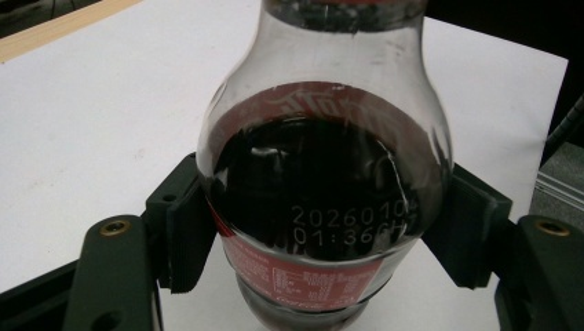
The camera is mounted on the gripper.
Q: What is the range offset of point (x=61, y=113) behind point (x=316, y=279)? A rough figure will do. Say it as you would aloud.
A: Twenty centimetres.
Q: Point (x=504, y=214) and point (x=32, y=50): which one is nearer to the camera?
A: Point (x=504, y=214).
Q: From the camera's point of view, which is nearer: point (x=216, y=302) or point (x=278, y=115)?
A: Point (x=278, y=115).
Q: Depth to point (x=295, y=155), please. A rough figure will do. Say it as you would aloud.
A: Six centimetres.
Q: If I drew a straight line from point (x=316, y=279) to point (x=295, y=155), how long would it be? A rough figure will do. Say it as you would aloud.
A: Three centimetres.
